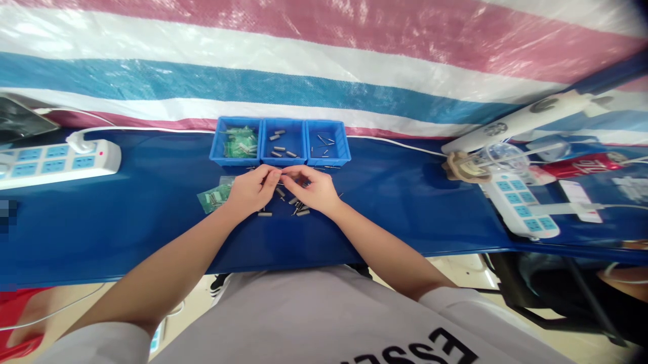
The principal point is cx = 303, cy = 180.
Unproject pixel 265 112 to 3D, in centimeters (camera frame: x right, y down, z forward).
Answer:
(-8.7, -20.8, 37.0)

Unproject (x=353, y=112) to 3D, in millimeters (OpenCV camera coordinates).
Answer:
(121, -217, 386)

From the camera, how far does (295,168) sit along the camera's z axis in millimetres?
278

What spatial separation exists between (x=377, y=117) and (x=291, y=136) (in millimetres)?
223

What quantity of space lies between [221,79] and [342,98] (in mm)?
233

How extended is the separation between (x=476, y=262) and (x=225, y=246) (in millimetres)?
1643

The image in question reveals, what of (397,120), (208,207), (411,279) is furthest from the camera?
(397,120)

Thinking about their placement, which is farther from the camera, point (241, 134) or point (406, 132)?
point (406, 132)

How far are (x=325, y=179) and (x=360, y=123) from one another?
0.27m

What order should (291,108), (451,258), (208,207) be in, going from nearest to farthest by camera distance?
1. (208,207)
2. (291,108)
3. (451,258)

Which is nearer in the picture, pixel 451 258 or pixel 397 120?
pixel 397 120

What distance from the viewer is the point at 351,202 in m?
0.67

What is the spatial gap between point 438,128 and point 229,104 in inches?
20.11

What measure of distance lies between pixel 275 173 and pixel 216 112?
254mm

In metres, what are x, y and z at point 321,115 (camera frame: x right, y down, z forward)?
(0.046, -0.208, 0.387)

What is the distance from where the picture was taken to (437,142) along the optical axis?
19.75 inches

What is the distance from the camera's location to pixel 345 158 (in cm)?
35.6

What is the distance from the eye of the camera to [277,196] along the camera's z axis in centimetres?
34.6

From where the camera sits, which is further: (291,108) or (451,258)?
(451,258)

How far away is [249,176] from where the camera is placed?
0.866 ft

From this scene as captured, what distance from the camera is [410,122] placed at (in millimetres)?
398

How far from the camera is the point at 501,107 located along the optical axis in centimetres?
36.2

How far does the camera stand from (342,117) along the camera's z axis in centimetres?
39.4
